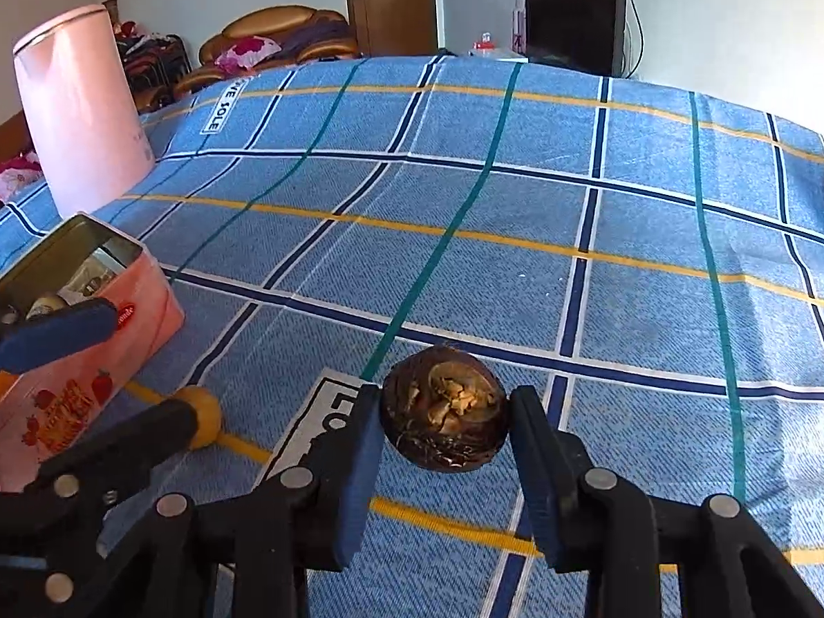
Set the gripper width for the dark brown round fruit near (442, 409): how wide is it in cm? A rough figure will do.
3 cm
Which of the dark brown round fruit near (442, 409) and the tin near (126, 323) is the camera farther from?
The tin
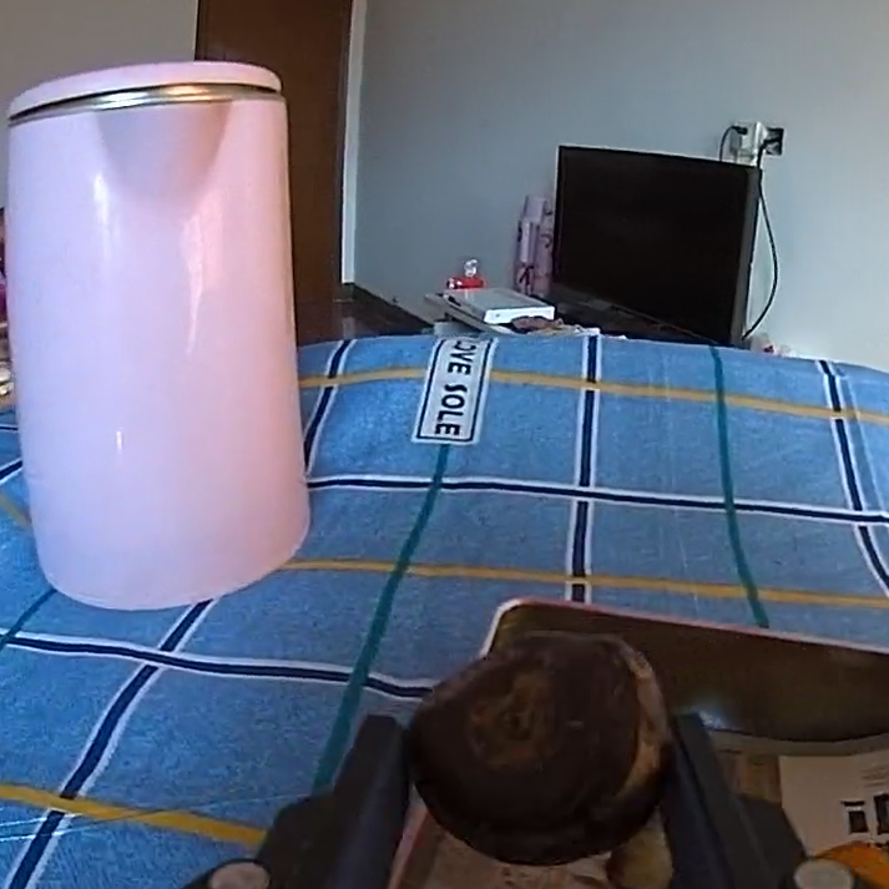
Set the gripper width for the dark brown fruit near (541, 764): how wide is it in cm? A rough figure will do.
4 cm
